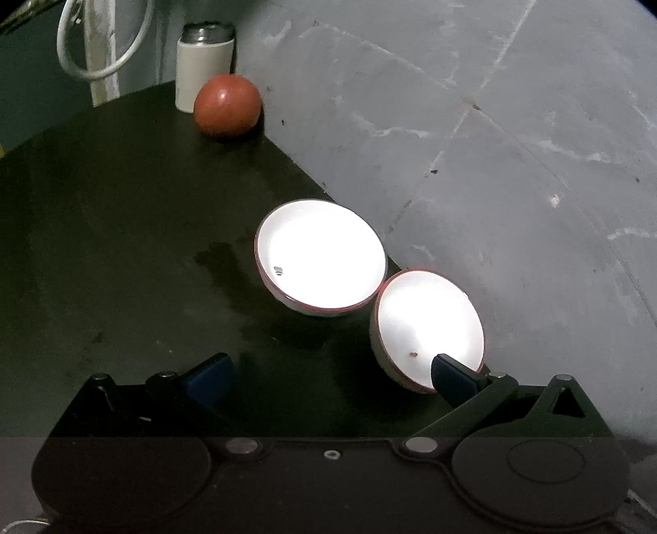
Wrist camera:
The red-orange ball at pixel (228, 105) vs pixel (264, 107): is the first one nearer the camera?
Yes.
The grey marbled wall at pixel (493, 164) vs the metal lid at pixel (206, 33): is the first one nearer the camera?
Yes.
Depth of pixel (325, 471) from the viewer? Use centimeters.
~5.1cm.
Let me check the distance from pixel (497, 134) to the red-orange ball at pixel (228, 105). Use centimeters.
~23.7cm.
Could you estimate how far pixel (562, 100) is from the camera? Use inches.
~4.3in.
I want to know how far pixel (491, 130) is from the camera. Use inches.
~6.0in.
